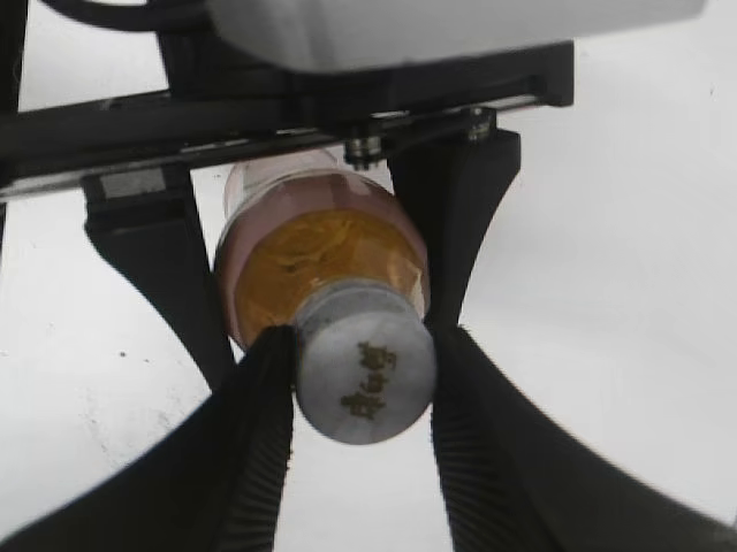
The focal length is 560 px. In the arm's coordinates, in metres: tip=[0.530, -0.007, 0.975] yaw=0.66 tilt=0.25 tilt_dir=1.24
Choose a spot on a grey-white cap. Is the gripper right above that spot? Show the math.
Grey-white cap: at (365, 375)
Spot straight below the gripper: (365, 373)
Gap right in the picture ~ -0.003 m
Gap up in the picture ~ 0.007 m
Picture right, in the arm's axes = (cos(yaw), sin(yaw)) = (cos(0.66), sin(0.66)) = (0.790, 0.613)
Picture up, in the arm's axes = (-sin(yaw), cos(yaw)) = (-0.613, 0.790)
Move = gap right * picture right + gap up * picture up = -0.003 * (0.790, 0.613) + 0.007 * (-0.613, 0.790) = (-0.007, 0.004) m
Goal = tip + move = (0.530, -0.007) + (-0.007, 0.004) = (0.523, -0.003) m
Length of the move = sqrt((-0.007)**2 + 0.004**2) = 0.008 m
Lined up (within 0.02 m)? 0.008 < 0.02, so yes
